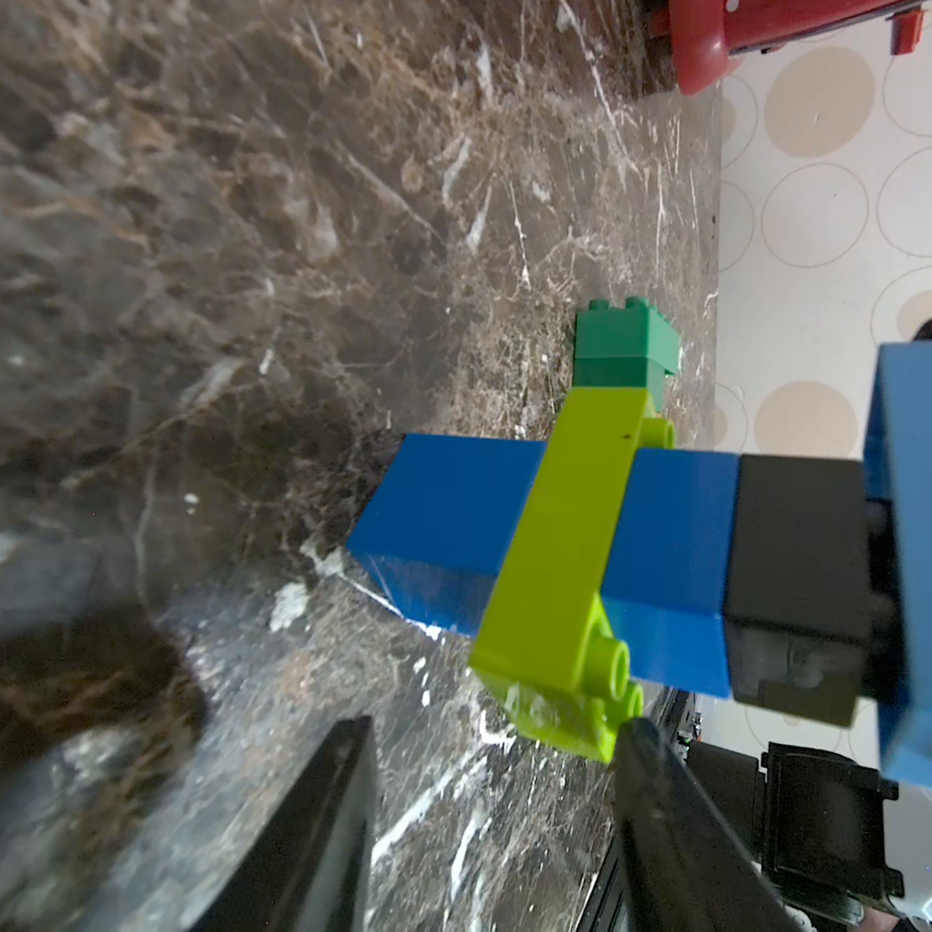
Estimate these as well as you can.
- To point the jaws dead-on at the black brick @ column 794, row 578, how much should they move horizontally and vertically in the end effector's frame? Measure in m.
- Right by 0.046 m, then up by 0.030 m
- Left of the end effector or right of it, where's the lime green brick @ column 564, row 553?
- Right
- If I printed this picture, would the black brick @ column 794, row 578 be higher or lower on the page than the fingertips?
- Higher
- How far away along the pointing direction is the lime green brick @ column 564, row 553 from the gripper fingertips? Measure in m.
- Around 0.018 m
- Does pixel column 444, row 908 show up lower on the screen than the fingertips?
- Yes
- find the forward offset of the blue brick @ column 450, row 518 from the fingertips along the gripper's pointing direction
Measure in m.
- Around 0.035 m
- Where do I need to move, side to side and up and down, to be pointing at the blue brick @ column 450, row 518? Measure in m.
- Left by 0.008 m, then up by 0.019 m
